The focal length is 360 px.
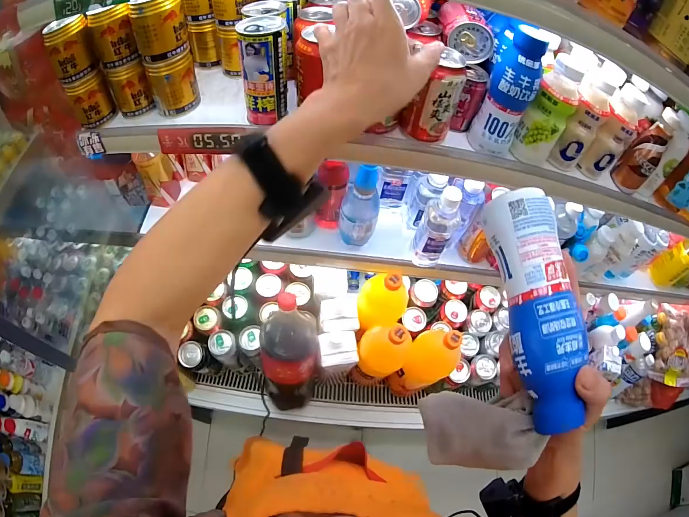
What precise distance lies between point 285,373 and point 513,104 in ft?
1.809

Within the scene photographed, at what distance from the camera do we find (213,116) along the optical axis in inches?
16.81

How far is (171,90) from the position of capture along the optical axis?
1.267 feet

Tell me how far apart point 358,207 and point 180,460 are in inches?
18.36

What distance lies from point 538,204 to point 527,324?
0.280 ft

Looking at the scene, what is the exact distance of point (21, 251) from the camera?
69.5 centimetres

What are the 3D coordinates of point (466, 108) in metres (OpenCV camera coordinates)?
(0.156, -0.190, 0.409)

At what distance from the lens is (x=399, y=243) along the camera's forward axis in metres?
0.672

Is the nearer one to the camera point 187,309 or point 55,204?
point 187,309

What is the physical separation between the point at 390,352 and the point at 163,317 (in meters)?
0.465

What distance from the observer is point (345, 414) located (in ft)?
2.534

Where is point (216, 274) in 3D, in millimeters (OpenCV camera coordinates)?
(-88, 11, 237)

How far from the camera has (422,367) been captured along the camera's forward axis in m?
0.620

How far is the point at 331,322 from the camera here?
2.119ft

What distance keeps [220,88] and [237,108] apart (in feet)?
0.209

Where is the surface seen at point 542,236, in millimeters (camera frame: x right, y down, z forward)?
(140, -16, 225)

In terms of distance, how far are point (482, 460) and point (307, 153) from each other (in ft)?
0.905

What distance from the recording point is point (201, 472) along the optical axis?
114.6 centimetres

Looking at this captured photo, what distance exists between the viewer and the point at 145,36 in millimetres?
308
